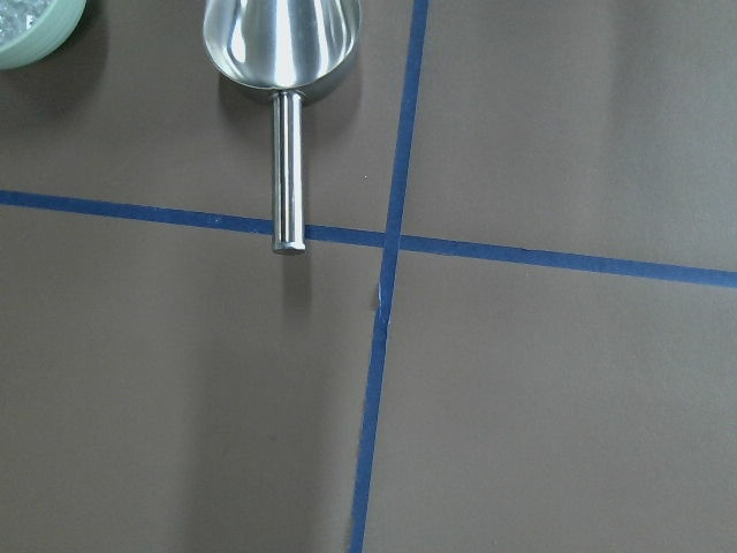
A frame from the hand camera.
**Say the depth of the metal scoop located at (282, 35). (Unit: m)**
0.337 m

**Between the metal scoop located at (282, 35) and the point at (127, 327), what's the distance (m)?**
0.217 m

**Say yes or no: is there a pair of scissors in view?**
No

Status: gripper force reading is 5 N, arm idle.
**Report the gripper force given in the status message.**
5 N

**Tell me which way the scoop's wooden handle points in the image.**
The handle is metal, and it points down.

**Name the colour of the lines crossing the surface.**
Blue

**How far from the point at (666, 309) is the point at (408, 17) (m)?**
0.257 m

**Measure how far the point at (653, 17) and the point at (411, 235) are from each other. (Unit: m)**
0.217 m

